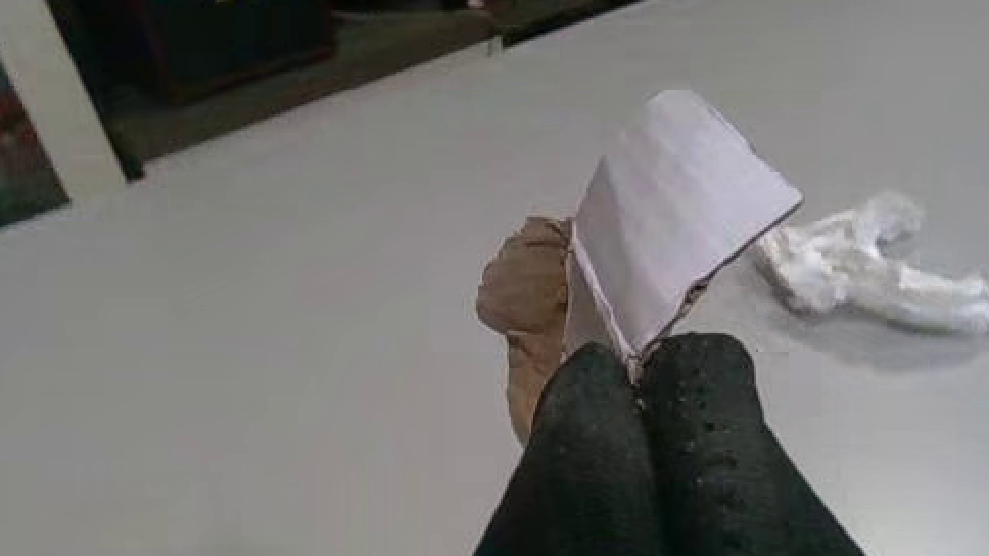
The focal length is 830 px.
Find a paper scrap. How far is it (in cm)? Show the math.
Position in the image: (667, 215)
Edge pixels: (566, 309), (741, 134)
Apparent span = √((741 - 566)² + (309 - 134)²) = 247 px
True span ≈ 3.6 cm
Depth = focal length · true span / apparent span = 830 · 3.6 / 247 = 12.1 cm
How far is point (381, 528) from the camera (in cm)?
26.3
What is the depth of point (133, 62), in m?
0.913
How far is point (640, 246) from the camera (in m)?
0.112
